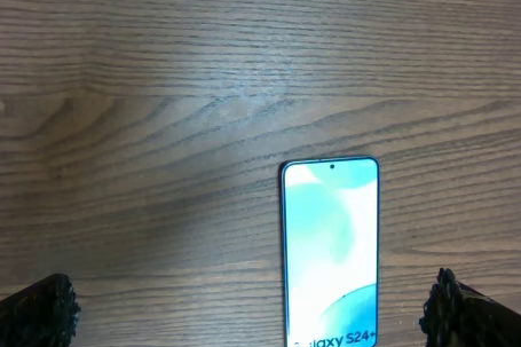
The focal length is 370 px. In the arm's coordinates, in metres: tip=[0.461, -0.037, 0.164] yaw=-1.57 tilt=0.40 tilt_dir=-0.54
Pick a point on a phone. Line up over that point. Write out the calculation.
Phone: pixel (329, 186)
Where the gripper would land: (203, 185)
Offset right in the picture ≈ 0.090 m
Offset up in the picture ≈ -0.001 m
Picture right, in the arm's axes = (cos(yaw), sin(yaw)) = (cos(-1.57), sin(-1.57)) = (0.001, -1.000)
Picture up, in the arm's axes = (-sin(yaw), cos(yaw)) = (1.000, 0.001)
Move = offset right × picture right + offset up × picture up = 0.090 × (0.001, -1.000) + (-0.001) × (1.000, 0.001) = (-0.001, -0.090) m
New position = tip + move = (0.461, -0.037) + (-0.001, -0.090) = (0.460, -0.127) m
Length of the move = √((-0.001)² + (-0.090)²) = 0.090 m
Lined up already (within 0.02 m)? 0.090 ≥ 0.02, so no
